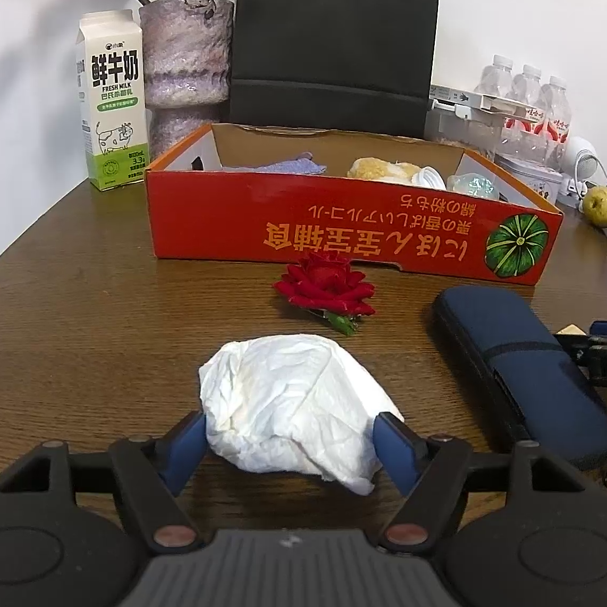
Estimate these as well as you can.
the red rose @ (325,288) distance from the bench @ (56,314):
0.175 m
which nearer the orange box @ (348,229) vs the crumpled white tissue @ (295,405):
The crumpled white tissue
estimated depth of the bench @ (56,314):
0.229 m
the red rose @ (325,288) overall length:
0.053 m
